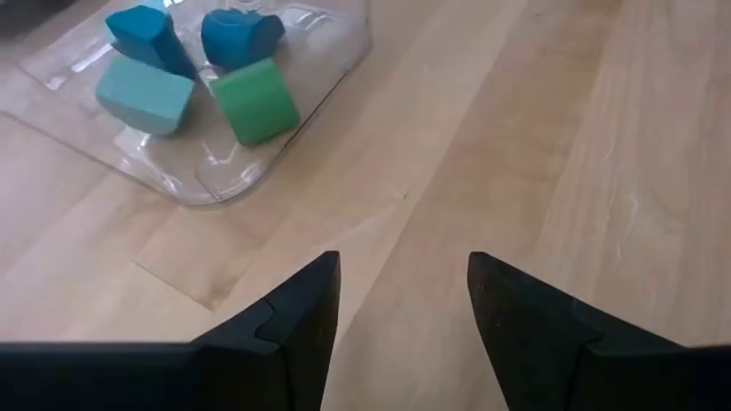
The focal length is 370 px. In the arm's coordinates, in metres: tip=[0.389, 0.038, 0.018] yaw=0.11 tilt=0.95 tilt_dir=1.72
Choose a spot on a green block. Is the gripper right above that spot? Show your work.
Green block: pixel (252, 95)
Where the gripper would land: (401, 302)
Offset right in the picture ≈ -0.062 m
Offset up in the picture ≈ 0.088 m
Picture right, in the arm's axes = (cos(yaw), sin(yaw)) = (cos(0.11), sin(0.11)) = (0.994, 0.110)
Picture up, in the arm's axes = (-sin(yaw), cos(yaw)) = (-0.110, 0.994)
Move = offset right · picture right + offset up · picture up = -0.062 · (0.994, 0.110) + 0.088 · (-0.110, 0.994) = (-0.071, 0.081) m
New position = tip + move = (0.389, 0.038) + (-0.071, 0.081) = (0.318, 0.119) m
Length of the move = √((-0.071)² + 0.081²) = 0.108 m
Lined up (within 0.02 m)? 0.108 ≥ 0.02, so no
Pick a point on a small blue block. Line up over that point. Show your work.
Small blue block: pixel (141, 26)
Where the gripper would land: (401, 302)
Offset right in the picture ≈ -0.124 m
Offset up in the picture ≈ 0.133 m
Picture right, in the arm's axes = (cos(yaw), sin(yaw)) = (cos(0.11), sin(0.11)) = (0.994, 0.110)
Picture up, in the arm's axes = (-sin(yaw), cos(yaw)) = (-0.110, 0.994)
Move = offset right · picture right + offset up · picture up = -0.124 · (0.994, 0.110) + 0.133 · (-0.110, 0.994) = (-0.138, 0.119) m
New position = tip + move = (0.389, 0.038) + (-0.138, 0.119) = (0.251, 0.157) m
Length of the move = √((-0.138)² + 0.119²) = 0.182 m
Lined up before the move (within 0.02 m)? 0.182 ≥ 0.02, so no
